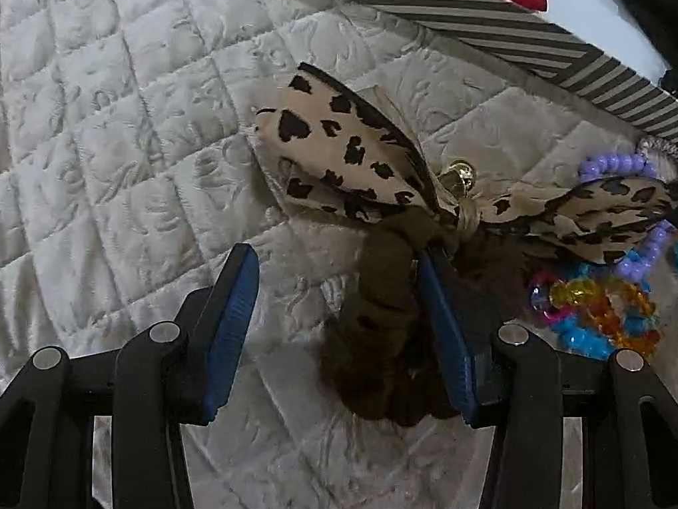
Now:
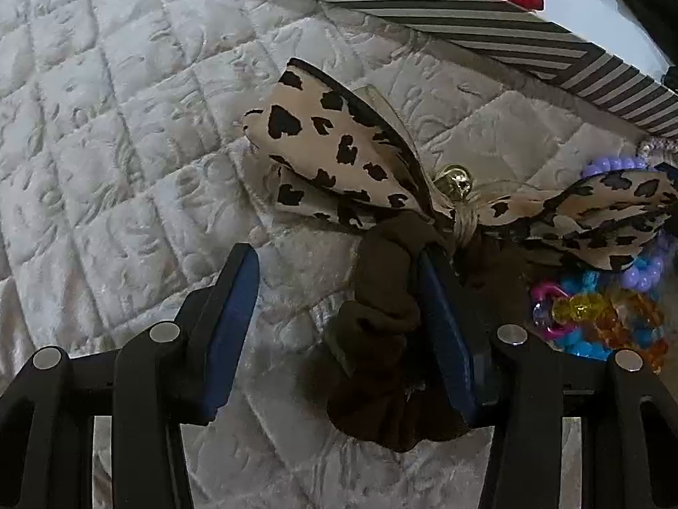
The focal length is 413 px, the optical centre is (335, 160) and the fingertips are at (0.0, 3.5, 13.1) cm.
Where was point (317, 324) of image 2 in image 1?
[327, 300]
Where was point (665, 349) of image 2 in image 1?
[656, 339]
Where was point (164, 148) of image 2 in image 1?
[184, 130]
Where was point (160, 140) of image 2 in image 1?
[181, 123]
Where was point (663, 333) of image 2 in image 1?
[654, 323]
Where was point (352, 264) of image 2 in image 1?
[358, 253]
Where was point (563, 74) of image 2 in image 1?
[564, 73]
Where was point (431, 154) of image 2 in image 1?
[436, 144]
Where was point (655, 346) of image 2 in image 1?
[646, 335]
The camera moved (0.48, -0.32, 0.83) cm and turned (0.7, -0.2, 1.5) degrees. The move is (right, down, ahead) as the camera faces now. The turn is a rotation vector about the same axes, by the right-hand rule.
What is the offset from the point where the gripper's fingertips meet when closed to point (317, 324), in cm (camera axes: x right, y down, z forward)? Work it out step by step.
Match in image 1: (327, 300)
Lens distortion: too large to triangulate
Estimated depth ≈ 12.1 cm
Right of the camera ≈ -0.6 cm
Down from the camera ≈ 5.1 cm
Offset = (right, down, depth) - fingertips = (-0.6, 5.1, 12.1) - (0.0, 3.5, 13.1) = (-0.6, 1.6, -1.0) cm
Between the fingers? maybe
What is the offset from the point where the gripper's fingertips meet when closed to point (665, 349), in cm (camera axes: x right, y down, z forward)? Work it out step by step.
Match in image 1: (656, 339)
Lens distortion: too large to triangulate
Estimated depth ≈ 11.6 cm
Right of the camera ≈ 13.7 cm
Down from the camera ≈ 7.8 cm
Offset = (right, down, depth) - fingertips = (13.7, 7.8, 11.6) - (0.0, 3.5, 13.1) = (13.7, 4.3, -1.5) cm
Between the fingers? no
